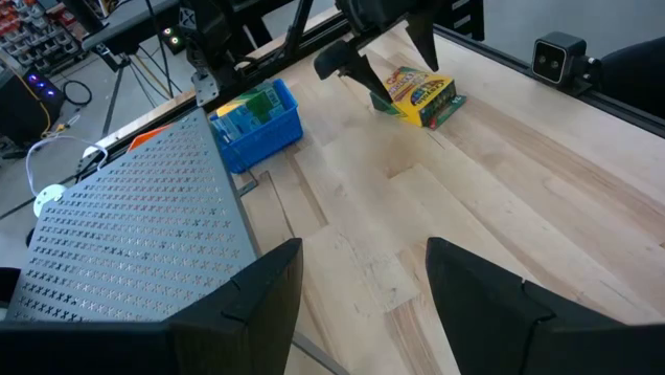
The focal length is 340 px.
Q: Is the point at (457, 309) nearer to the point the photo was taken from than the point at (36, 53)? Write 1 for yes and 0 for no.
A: 1
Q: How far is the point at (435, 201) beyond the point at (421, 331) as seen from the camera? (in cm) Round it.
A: 8
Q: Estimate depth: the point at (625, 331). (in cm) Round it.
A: 4
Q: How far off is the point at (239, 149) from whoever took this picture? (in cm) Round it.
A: 49
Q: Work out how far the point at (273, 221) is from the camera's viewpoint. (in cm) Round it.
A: 43
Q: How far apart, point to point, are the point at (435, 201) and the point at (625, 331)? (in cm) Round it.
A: 33
